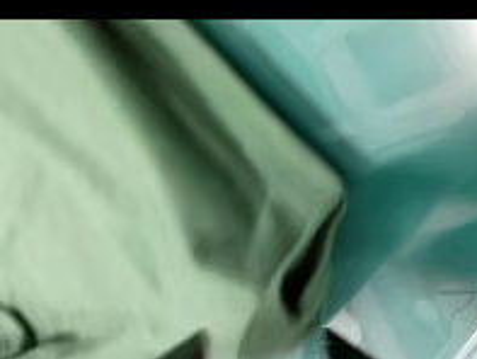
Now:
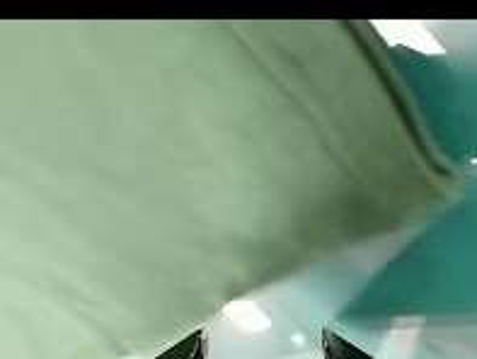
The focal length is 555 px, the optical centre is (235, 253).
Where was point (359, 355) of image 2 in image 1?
on the gripper
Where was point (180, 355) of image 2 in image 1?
on the gripper
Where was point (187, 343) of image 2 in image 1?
on the gripper
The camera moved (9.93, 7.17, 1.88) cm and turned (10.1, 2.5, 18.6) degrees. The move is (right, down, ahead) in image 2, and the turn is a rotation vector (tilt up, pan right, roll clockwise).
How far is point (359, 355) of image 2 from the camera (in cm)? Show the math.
In image 1: it moves with the camera, so can't triangulate
Depth by eye ≈ 16.8 cm
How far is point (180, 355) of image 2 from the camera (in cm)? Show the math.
In image 1: it moves with the camera, so can't triangulate
Depth by eye ≈ 17.0 cm
